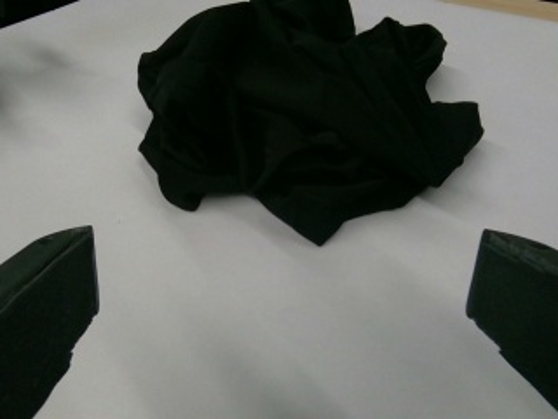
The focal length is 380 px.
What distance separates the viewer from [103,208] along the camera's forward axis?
224 mm

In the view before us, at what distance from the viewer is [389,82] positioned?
204 millimetres

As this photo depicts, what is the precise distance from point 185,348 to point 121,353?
2.9 centimetres

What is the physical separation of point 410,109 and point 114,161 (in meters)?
0.190

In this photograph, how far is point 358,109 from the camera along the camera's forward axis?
0.193m

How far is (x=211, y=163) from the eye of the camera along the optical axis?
0.208 meters

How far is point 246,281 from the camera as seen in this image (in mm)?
185

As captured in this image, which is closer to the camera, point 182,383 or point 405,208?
point 182,383

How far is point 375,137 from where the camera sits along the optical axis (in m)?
0.188

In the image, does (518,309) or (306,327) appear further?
(306,327)

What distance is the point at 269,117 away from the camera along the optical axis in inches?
7.50

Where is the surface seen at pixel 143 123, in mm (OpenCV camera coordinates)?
(-104, -66, 282)

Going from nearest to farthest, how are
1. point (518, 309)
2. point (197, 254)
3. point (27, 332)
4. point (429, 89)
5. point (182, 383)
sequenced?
point (27, 332) < point (518, 309) < point (182, 383) < point (197, 254) < point (429, 89)

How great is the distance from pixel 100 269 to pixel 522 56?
0.339 metres

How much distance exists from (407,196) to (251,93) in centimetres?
10.0

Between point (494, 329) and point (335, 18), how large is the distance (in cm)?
27.7

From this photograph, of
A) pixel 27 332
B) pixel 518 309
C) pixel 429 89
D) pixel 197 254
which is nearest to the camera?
pixel 27 332

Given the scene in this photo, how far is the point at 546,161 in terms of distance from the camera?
23.1 cm

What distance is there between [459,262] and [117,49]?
14.46 inches

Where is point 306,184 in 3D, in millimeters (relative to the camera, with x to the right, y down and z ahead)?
(13, -13, 191)

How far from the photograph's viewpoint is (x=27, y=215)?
22.4 cm

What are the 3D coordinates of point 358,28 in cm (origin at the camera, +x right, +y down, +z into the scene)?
(7.4, -17.0, 36.3)

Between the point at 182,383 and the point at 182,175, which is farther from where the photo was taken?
the point at 182,175
